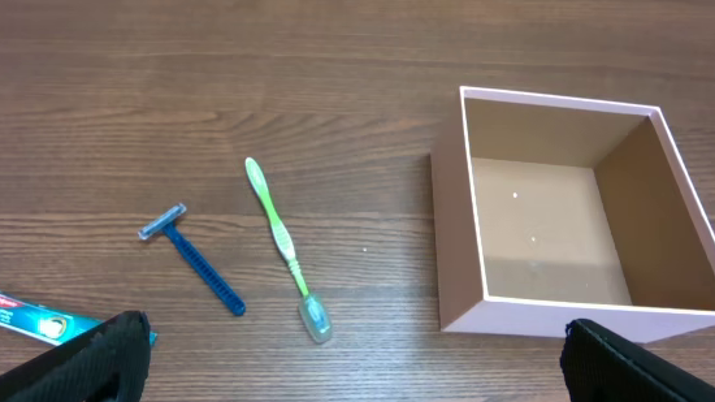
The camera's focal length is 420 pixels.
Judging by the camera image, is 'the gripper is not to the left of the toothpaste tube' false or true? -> true
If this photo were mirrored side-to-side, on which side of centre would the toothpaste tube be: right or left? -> right
